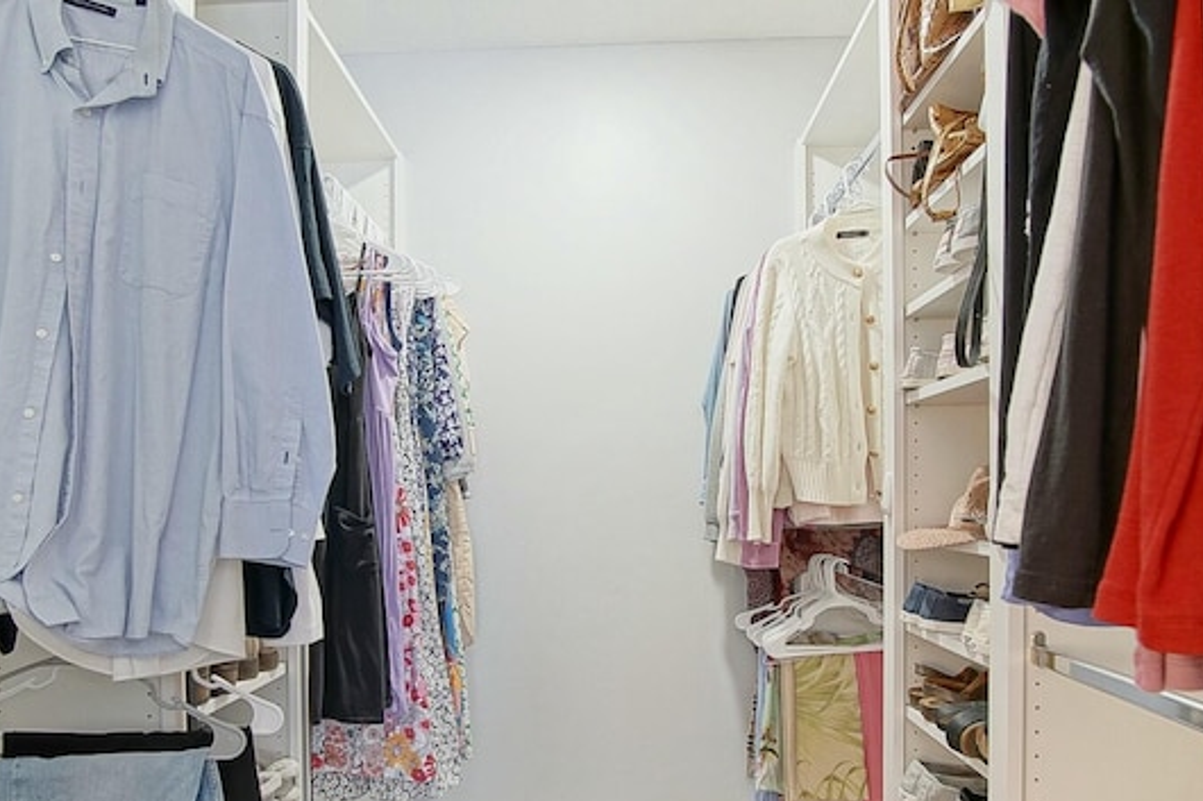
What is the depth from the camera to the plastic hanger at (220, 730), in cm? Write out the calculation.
Edge pixels: (142, 684), (248, 736)
Physical span parallel to the image plane ≈ 16.5 cm
Span in the image = √((248 − 142)² + (736 − 684)²) = 118 px
Focal length ≈ 970 px
Distance from the camera = focal length × physical span ÷ span in the image = 970 × 16.5 ÷ 118 = 135.6 cm
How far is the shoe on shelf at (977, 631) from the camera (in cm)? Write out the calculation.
Edge pixels: (978, 599), (977, 662)
Physical span parallel to the image plane ≈ 9.6 cm
Span in the image = √((978 − 977)² + (662 − 599)²) = 63 px
Distance from the camera = focal length × physical span ÷ span in the image = 970 × 9.6 ÷ 63 = 147.8 cm
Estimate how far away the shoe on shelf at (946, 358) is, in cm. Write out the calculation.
Edge pixels: (943, 333), (951, 376)
Physical span parallel to the image plane ≈ 7.2 cm
Span in the image = √((951 − 943)² + (376 − 333)²) = 44 px
Distance from the camera = focal length × physical span ÷ span in the image = 970 × 7.2 ÷ 44 = 158.7 cm
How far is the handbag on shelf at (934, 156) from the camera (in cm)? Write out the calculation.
Edge pixels: (975, 112), (929, 218)
Physical span parallel to the image plane ≈ 19.2 cm
Span in the image = √((975 − 929)² + (218 − 112)²) = 116 px
Distance from the camera = focal length × physical span ÷ span in the image = 970 × 19.2 ÷ 116 = 160.6 cm
